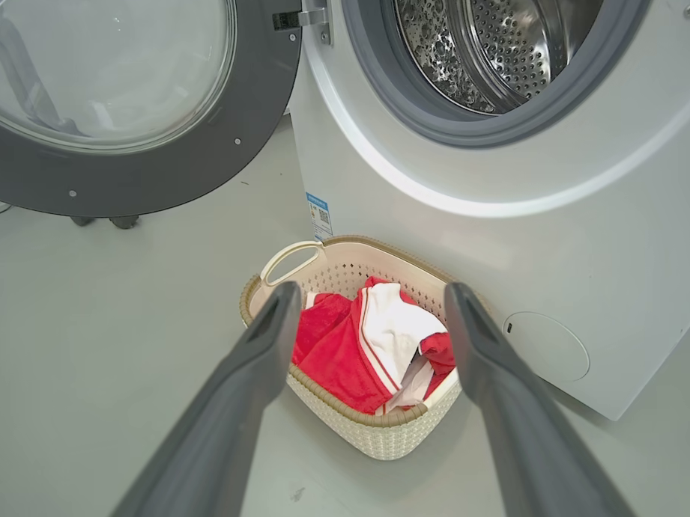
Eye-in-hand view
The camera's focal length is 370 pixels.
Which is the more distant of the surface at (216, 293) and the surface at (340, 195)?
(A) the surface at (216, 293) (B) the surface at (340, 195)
(A) the surface at (216, 293)
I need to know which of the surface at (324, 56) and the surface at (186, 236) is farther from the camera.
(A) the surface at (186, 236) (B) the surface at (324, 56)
(A) the surface at (186, 236)
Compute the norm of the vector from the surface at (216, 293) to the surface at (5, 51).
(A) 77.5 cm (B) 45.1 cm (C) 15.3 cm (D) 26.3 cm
(B) 45.1 cm
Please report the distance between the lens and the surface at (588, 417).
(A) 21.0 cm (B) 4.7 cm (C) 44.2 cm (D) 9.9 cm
(C) 44.2 cm
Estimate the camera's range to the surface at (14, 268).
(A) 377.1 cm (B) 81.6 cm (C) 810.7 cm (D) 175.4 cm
(B) 81.6 cm
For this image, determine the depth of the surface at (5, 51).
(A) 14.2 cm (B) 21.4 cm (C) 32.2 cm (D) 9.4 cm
(C) 32.2 cm
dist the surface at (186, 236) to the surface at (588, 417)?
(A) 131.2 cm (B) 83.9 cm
(B) 83.9 cm
